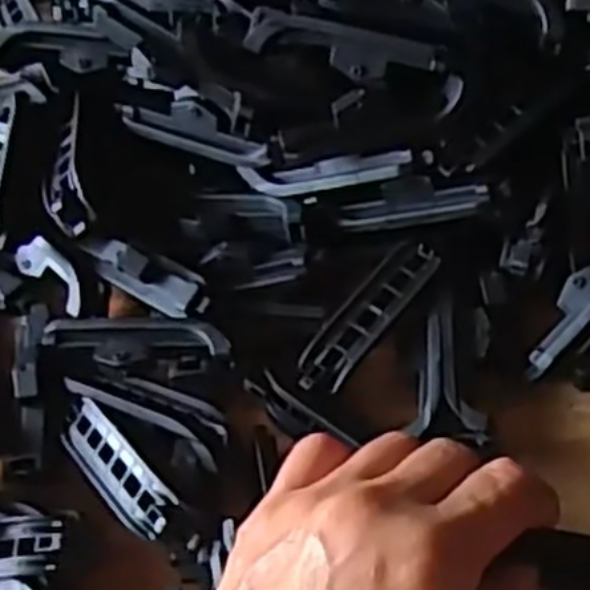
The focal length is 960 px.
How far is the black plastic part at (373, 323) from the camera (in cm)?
33.5
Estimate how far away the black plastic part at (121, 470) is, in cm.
31.3
